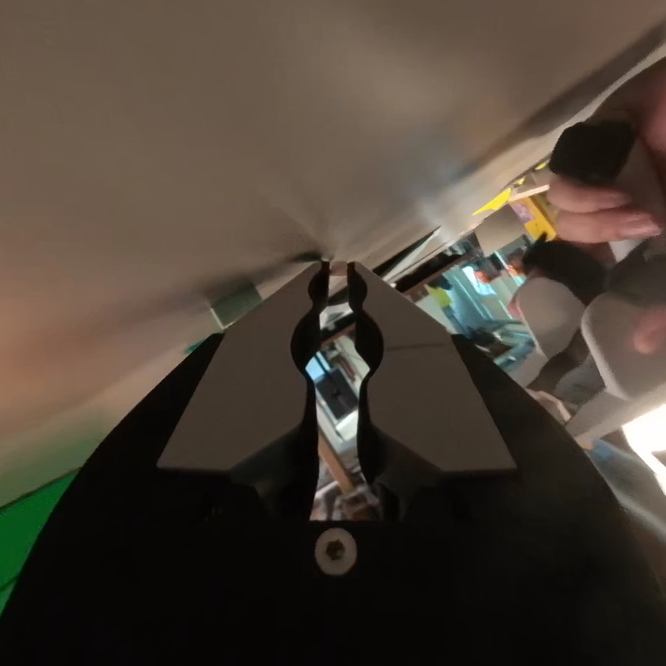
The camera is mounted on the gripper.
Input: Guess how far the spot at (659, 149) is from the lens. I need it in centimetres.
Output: approximately 15.0 cm
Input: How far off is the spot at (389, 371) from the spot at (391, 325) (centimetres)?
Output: approximately 1.8 cm
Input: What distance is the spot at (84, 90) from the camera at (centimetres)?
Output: approximately 3.2 cm
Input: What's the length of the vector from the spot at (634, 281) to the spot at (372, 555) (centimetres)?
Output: approximately 17.5 cm
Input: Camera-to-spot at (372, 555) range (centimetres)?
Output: approximately 5.3 cm
